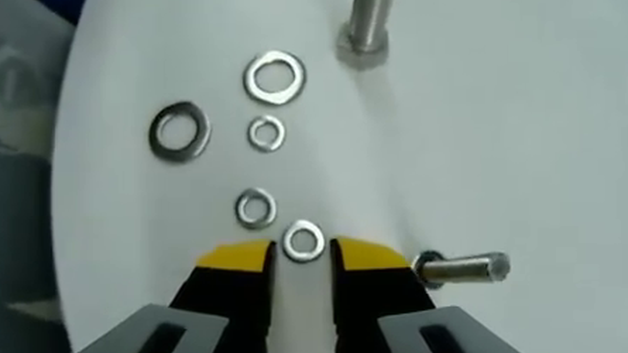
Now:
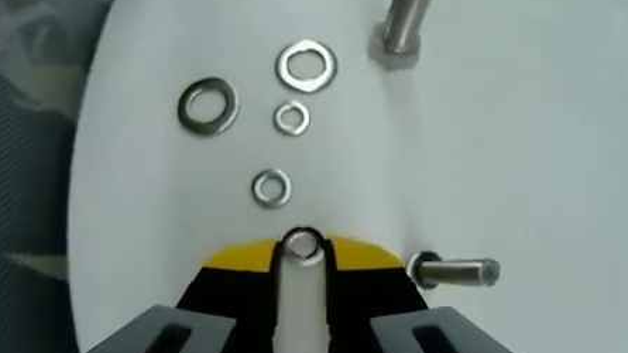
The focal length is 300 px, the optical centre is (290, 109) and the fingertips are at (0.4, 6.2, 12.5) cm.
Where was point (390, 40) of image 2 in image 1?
[357, 39]
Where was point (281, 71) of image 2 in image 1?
[249, 86]
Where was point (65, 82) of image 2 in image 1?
[38, 124]
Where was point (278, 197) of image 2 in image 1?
[264, 217]
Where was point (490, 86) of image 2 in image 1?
[466, 72]
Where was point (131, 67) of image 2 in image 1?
[99, 100]
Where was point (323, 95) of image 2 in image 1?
[296, 105]
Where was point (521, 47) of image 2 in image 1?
[491, 27]
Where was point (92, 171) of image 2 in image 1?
[71, 206]
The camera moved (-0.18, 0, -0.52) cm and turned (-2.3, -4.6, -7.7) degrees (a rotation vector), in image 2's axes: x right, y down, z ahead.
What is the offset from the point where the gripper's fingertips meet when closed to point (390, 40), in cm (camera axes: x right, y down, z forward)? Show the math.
Same point in image 1: (357, 39)
Lens distortion: small
Corrected for the turn = (357, 39) rotated by (2.3, 4.6, 7.7) degrees = (394, 36)
Parallax in x = 394 - 390 = 4 px, too small to triangulate
Depth by eye ≈ 16.0 cm
Right of the camera ≈ 5.6 cm
Down from the camera ≈ -3.9 cm
Offset = (right, down, depth) - fingertips = (5.6, -3.9, 16.0) - (0.4, 6.2, 12.5) = (5.2, -10.1, 3.5) cm
If I closed now, would that point be between the fingertips? no
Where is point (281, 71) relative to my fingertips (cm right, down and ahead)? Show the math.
Same point in image 1: (249, 86)
Lens distortion: small
Corrected for the turn = (249, 86) rotated by (2.3, 4.6, 7.7) degrees = (277, 70)
Parallax in x = 277 - 281 = -4 px, too small to triangulate
Depth by eye ≈ 17.2 cm
Right of the camera = (x - centre x) · depth / focal length = (281 - 290) · 17.2 / 300 = -0.5 cm
Down from the camera = (y - centre y) · depth / focal length = (71 - 109) · 17.2 / 300 = -2.2 cm
Offset = (right, down, depth) - fingertips = (-0.5, -2.2, 17.2) - (0.4, 6.2, 12.5) = (-0.9, -8.4, 4.7) cm
If I closed now, would that point be between the fingertips? no
